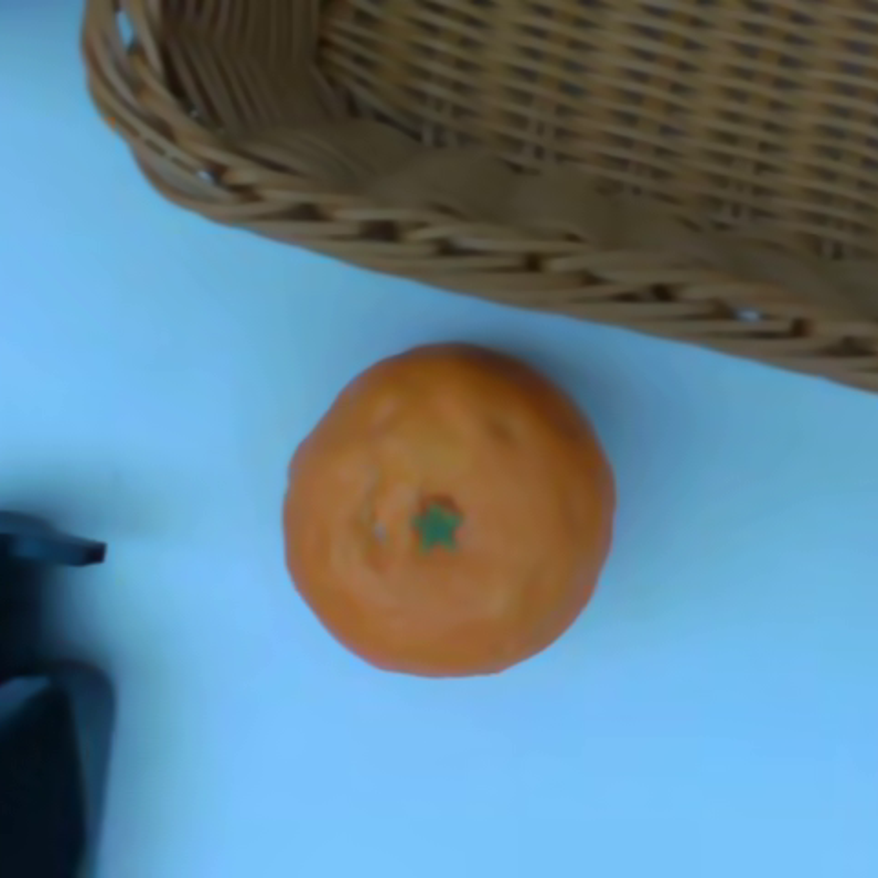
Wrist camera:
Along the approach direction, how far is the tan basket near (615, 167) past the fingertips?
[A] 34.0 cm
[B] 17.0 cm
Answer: B
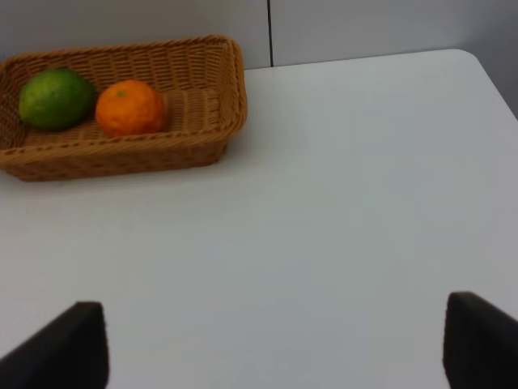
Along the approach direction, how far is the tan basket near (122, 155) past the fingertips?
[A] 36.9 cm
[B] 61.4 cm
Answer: A
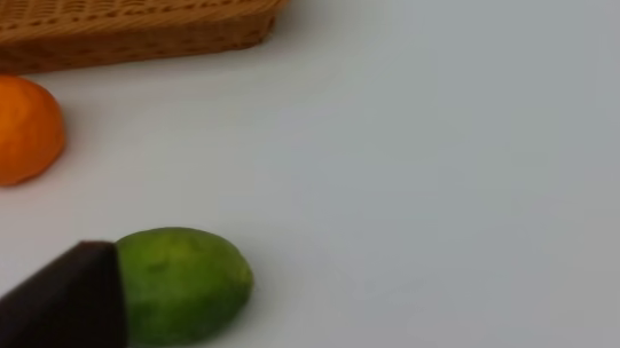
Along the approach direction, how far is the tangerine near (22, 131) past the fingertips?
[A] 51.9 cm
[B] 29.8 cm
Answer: B
